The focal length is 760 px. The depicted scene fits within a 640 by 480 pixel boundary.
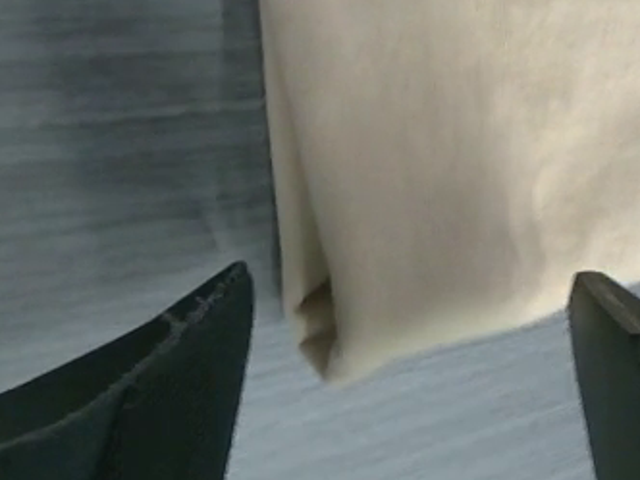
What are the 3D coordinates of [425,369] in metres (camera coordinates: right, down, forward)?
(0.028, 0.034, 0.199)

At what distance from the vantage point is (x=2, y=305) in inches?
5.98

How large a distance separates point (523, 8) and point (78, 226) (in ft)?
0.329

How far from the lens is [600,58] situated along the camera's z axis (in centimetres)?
16.7

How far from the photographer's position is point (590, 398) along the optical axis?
12.9cm

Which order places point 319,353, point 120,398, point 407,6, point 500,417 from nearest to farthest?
1. point 120,398
2. point 407,6
3. point 319,353
4. point 500,417

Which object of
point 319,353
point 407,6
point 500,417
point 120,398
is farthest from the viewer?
point 500,417

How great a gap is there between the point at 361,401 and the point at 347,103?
84mm

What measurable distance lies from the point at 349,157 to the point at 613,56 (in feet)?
0.235

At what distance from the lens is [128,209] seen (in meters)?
0.152

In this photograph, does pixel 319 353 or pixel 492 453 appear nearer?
pixel 319 353

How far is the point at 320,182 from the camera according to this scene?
0.490ft

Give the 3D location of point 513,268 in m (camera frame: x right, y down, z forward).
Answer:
(0.043, 0.006, 0.164)

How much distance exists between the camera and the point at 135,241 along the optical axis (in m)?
0.156

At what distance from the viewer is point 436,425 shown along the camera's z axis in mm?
210

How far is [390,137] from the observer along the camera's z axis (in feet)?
0.491

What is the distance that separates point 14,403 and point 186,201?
7.1 centimetres

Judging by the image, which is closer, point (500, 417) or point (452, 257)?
point (452, 257)

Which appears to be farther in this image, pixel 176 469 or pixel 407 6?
pixel 407 6

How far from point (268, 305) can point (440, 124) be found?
2.21 inches

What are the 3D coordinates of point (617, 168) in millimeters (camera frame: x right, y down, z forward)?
(71, -17, 173)

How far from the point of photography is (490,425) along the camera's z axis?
21.8cm

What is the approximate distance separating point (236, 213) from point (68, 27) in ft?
0.157
